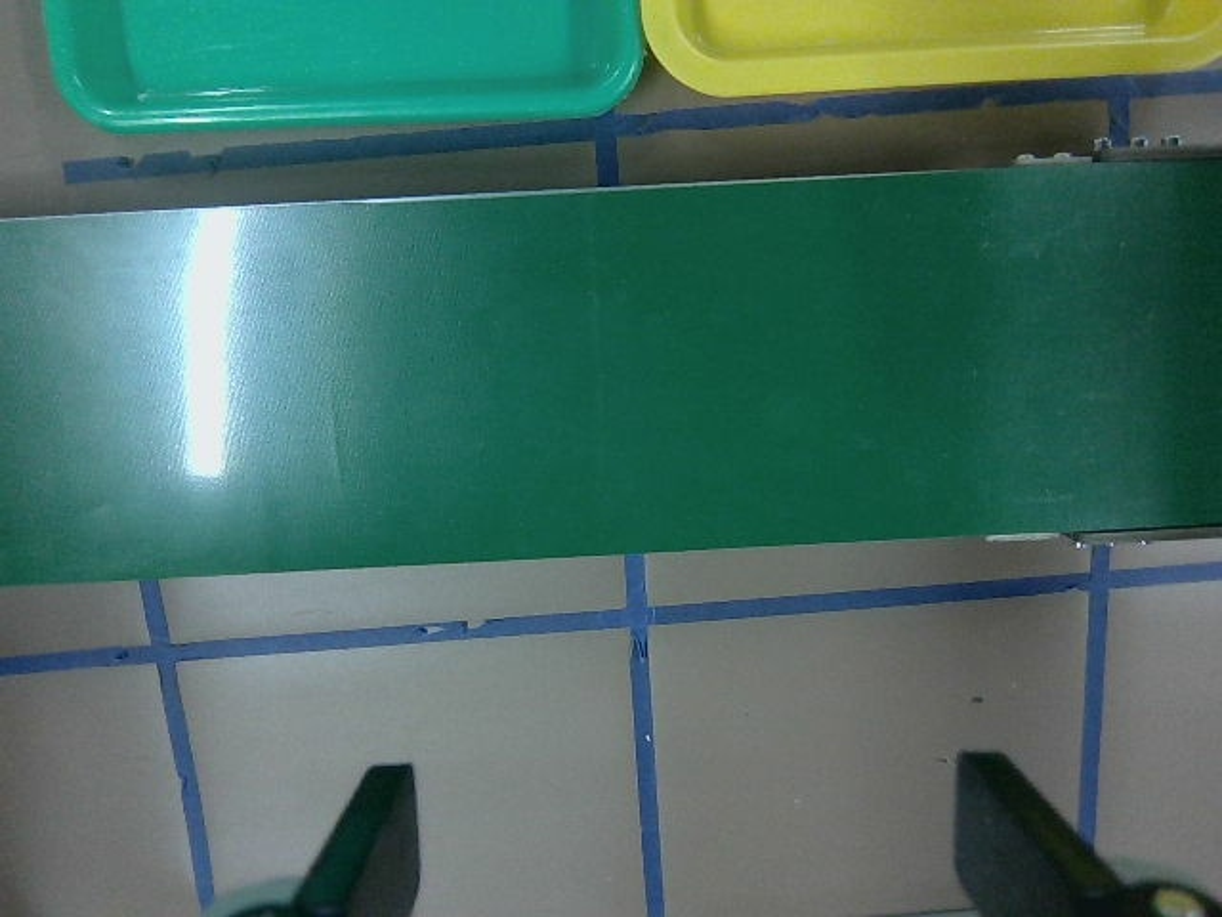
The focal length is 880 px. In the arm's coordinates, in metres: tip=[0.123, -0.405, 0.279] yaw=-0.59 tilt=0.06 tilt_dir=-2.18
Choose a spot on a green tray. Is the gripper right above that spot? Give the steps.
Green tray: at (142, 65)
Where the gripper would land: (645, 522)
Gap right in the picture ≈ -0.220 m
Gap up in the picture ≈ 0.201 m
Picture right, in the arm's axes = (cos(yaw), sin(yaw)) = (cos(-0.59), sin(-0.59)) = (0.831, -0.556)
Picture up, in the arm's axes = (-sin(yaw), cos(yaw)) = (0.556, 0.831)
Move = gap right × picture right + gap up × picture up = -0.220 × (0.831, -0.556) + 0.201 × (0.556, 0.831) = (-0.071, 0.289) m
Goal = tip + move = (0.123, -0.405) + (-0.071, 0.289) = (0.052, -0.116) m
Distance to move = √((-0.071)² + 0.289²) = 0.298 m
Lined up (within 0.02 m)? 0.298 ≥ 0.02, so no
